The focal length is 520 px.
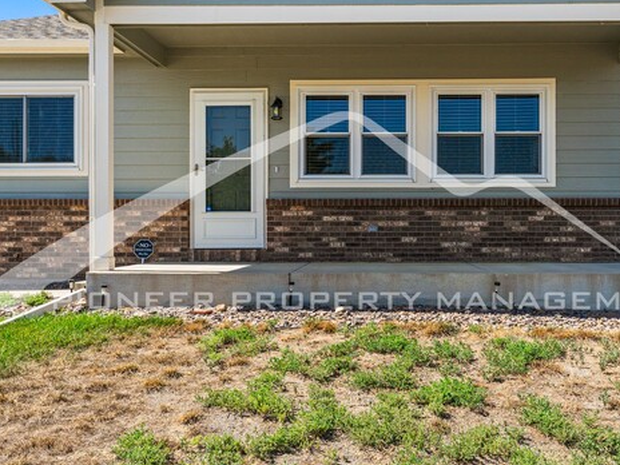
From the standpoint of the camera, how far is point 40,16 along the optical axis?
9.42 metres

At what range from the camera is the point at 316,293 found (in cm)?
593

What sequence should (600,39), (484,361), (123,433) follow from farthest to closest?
(600,39) > (484,361) > (123,433)

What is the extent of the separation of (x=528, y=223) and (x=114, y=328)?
5.55 metres

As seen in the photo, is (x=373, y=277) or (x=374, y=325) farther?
(x=373, y=277)

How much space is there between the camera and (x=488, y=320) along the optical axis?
524 centimetres

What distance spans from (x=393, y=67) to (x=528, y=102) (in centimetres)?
202

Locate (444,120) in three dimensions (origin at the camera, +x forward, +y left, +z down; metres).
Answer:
(7.48, -1.96, -1.63)

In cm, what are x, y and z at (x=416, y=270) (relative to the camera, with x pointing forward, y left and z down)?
(610, -125, 45)

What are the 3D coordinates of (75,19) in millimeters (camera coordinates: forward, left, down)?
(6211, 2736, -2497)

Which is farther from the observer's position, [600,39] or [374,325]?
[600,39]

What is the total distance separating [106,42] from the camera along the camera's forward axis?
5956 mm

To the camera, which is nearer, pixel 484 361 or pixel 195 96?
pixel 484 361

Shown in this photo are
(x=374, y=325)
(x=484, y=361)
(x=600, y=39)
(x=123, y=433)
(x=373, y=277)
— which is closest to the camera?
(x=123, y=433)

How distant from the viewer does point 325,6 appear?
5.84m

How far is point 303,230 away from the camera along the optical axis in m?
7.52

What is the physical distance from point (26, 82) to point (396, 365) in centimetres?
704

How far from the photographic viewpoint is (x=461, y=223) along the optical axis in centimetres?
739

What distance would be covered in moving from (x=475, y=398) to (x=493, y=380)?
49 centimetres

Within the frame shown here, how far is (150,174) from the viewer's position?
25.3ft

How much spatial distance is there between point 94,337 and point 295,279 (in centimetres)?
217

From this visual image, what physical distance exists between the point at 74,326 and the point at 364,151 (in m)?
4.41

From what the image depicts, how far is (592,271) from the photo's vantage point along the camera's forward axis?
581 cm
